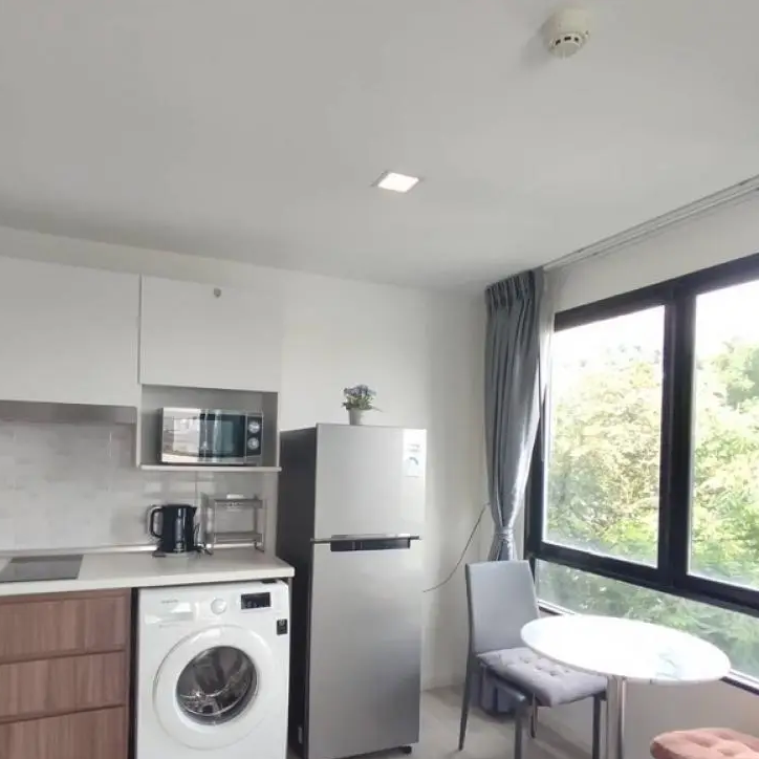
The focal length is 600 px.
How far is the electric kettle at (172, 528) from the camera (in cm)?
292.6
